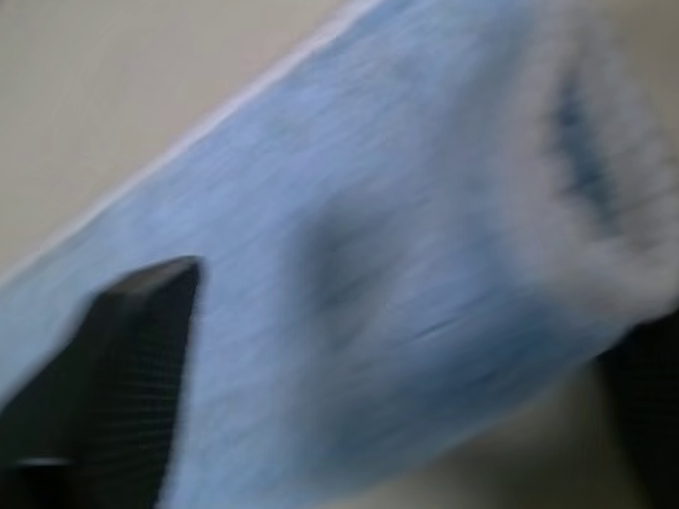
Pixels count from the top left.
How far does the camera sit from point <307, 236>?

13.2 cm.

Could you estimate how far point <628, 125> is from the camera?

8.8 cm.

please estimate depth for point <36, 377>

6.8 cm.

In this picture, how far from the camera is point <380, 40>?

13.1 cm.

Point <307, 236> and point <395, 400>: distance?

4.5 cm.

